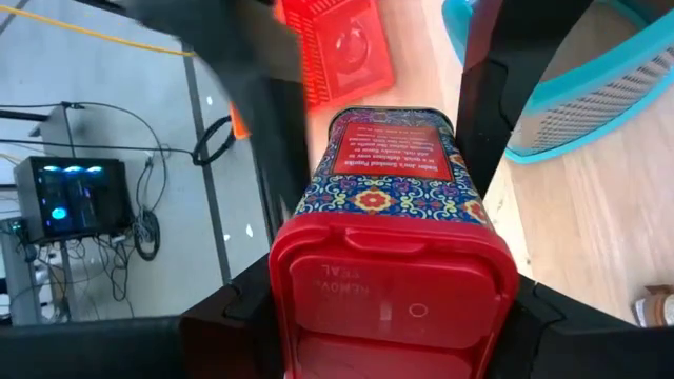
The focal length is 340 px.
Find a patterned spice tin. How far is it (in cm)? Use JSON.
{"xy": [390, 190], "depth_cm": 7.1}
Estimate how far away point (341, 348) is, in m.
0.072
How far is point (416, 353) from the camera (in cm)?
7.0
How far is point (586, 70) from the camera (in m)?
0.157
